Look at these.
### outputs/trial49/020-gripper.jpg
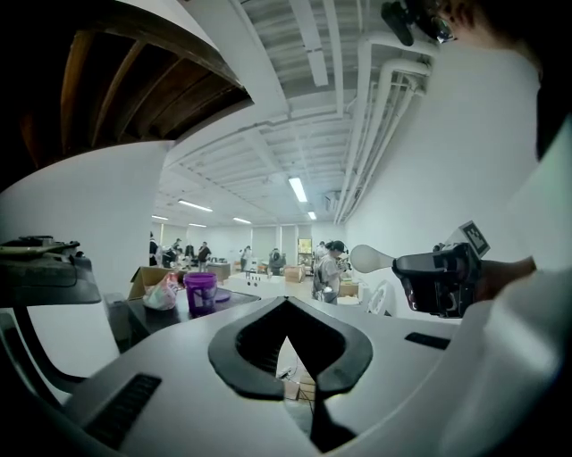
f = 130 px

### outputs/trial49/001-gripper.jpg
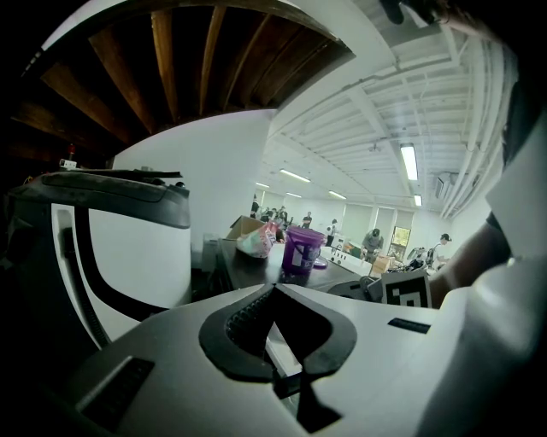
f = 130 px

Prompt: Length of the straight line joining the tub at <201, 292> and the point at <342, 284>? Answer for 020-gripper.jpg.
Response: 2.78 m.

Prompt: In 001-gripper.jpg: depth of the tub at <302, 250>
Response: 0.48 m.

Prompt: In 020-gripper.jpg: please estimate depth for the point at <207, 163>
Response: 2.16 m.

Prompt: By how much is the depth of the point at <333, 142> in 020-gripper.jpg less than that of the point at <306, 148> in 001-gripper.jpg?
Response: 1.02 m.

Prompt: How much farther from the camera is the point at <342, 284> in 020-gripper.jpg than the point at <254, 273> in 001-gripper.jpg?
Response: 2.19 m.

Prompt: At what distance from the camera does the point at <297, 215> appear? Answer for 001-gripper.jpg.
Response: 4.88 m.

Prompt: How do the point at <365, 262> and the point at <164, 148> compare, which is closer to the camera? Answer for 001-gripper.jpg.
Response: The point at <164, 148>.

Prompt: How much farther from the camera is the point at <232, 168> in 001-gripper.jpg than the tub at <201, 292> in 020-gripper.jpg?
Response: 0.98 m.

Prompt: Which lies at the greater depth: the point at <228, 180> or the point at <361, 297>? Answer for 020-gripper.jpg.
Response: The point at <228, 180>.

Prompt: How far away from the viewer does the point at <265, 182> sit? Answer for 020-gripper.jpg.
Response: 2.25 m.

